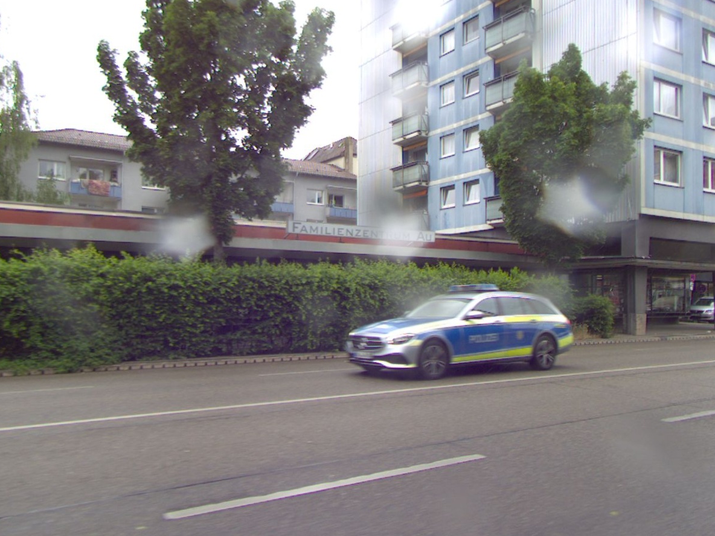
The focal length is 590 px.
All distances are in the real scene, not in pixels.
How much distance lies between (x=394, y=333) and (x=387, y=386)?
200 centimetres

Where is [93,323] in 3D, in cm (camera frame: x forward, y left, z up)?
(1243, 577, -116)

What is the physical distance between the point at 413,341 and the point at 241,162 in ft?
27.5

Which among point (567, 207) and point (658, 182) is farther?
point (658, 182)

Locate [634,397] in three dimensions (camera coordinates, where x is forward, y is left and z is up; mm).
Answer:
(8629, -3780, -1719)

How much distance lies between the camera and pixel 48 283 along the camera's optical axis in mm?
11714

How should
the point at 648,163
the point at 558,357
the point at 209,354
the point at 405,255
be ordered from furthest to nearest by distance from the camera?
the point at 648,163 → the point at 405,255 → the point at 209,354 → the point at 558,357

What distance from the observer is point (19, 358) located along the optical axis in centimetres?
1139

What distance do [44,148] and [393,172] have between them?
25.9 metres

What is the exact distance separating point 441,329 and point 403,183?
84.8 feet

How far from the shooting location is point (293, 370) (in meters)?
11.0

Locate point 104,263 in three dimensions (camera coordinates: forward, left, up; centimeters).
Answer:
(1278, 566, 10)

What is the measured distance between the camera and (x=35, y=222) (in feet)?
45.6

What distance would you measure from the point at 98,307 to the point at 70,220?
5493mm

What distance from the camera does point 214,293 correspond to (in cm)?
1399

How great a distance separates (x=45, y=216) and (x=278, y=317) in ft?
24.5

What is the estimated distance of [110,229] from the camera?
1497 cm

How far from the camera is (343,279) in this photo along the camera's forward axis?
52.7 feet

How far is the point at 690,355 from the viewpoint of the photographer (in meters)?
14.5

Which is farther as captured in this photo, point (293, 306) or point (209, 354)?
point (293, 306)

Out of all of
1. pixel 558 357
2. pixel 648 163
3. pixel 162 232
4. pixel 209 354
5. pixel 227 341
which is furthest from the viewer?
pixel 648 163

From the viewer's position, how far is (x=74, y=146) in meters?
43.0

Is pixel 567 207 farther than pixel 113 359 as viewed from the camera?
Yes
